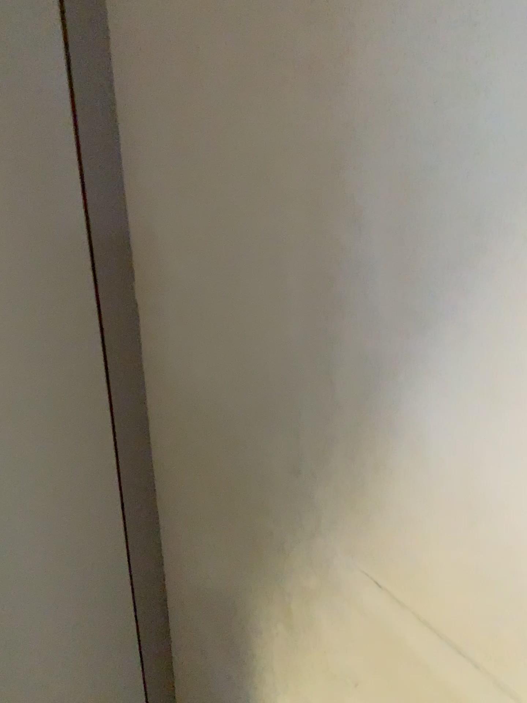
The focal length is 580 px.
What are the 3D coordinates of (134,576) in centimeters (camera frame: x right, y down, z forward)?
(-18, 34, 84)

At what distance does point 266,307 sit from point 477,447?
208 millimetres

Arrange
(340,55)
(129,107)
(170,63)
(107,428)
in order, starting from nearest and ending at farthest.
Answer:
(340,55)
(170,63)
(129,107)
(107,428)

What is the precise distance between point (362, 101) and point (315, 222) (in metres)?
0.08

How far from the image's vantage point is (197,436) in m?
0.64

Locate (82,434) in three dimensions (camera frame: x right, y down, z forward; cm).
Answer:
(-22, 11, 73)

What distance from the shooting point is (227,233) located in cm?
49

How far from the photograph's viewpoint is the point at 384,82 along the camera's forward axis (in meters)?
0.31

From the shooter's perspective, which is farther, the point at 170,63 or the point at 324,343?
the point at 170,63

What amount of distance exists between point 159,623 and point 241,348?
1.90 ft

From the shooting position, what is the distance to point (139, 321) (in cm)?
72

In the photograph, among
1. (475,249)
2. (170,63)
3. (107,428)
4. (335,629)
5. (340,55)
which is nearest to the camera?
(475,249)

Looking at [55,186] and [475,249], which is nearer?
[475,249]

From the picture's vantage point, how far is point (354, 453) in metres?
0.40

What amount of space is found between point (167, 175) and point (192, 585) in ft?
1.69

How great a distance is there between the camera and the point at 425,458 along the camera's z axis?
0.34 metres

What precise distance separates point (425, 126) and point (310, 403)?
21 cm

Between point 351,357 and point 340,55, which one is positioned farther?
point 351,357

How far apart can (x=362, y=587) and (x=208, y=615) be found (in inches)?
14.5

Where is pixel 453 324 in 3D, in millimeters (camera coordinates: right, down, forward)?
(100, -10, 307)

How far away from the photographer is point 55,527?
74cm

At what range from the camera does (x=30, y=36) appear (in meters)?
0.58

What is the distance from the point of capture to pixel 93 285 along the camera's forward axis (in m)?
0.69
